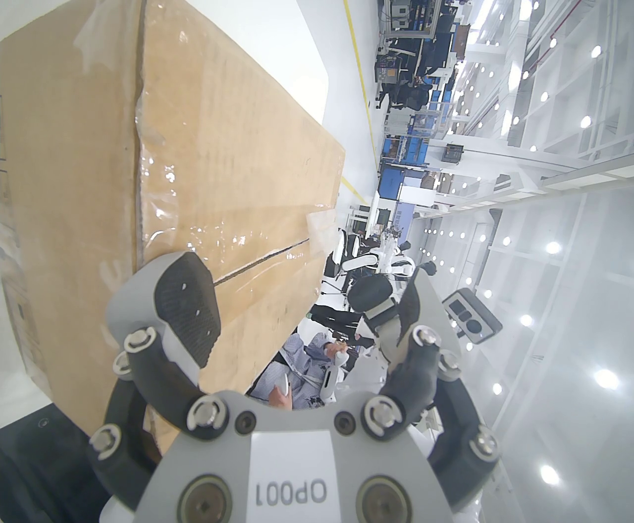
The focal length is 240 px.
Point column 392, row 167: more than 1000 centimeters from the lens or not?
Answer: No
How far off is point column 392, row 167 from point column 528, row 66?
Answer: Around 389.8 centimeters
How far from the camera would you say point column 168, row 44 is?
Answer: Around 7.4 centimeters
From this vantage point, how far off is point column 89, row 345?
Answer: Around 10.6 centimeters
